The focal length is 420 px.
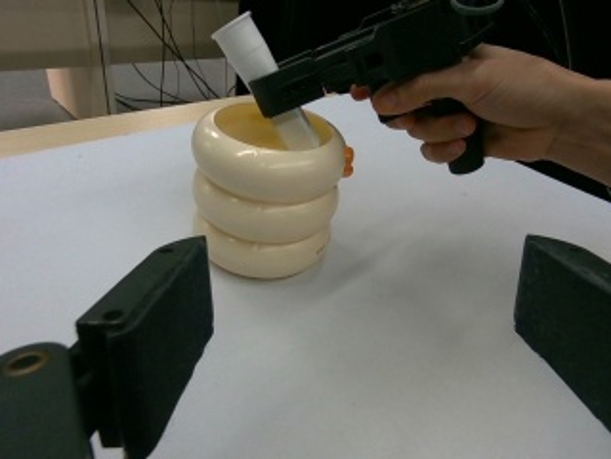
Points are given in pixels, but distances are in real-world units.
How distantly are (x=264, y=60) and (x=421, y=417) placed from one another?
22.6 centimetres

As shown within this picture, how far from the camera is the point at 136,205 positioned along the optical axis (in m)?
0.353

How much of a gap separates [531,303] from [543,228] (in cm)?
39.4

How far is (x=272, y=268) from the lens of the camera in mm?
288

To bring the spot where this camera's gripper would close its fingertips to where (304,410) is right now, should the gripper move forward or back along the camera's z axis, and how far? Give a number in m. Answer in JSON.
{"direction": "forward", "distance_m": 0.113}

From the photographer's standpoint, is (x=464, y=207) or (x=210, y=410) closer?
(x=210, y=410)

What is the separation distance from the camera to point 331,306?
292 millimetres

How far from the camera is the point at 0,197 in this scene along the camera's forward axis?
0.336 meters

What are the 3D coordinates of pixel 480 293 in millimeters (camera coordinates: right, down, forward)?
(142, 52, 327)

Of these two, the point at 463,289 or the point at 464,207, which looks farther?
the point at 464,207

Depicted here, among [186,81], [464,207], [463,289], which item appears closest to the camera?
[463,289]

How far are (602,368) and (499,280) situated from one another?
0.293 m

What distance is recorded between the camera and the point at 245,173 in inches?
9.85

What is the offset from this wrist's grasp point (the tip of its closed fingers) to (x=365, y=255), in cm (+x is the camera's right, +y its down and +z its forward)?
(3.4, 1.4, 23.2)

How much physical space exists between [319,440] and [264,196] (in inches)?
5.52

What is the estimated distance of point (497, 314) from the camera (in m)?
0.309

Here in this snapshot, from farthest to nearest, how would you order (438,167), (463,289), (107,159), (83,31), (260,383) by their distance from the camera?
(83,31) → (438,167) → (107,159) → (463,289) → (260,383)

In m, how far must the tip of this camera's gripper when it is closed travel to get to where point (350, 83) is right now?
0.147

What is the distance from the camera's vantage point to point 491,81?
0.222 meters

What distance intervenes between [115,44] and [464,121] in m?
1.102

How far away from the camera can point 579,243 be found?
41.5 cm

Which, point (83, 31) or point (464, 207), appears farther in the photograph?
point (83, 31)

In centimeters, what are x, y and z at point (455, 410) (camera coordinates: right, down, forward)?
(8.9, 10.7, 23.8)

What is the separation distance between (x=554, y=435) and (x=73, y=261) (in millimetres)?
326

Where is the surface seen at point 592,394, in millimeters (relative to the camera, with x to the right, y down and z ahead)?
(56, 32, 76)

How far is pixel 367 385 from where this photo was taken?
244 mm

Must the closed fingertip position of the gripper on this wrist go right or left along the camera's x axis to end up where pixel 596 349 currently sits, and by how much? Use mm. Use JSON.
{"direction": "right", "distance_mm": 38}
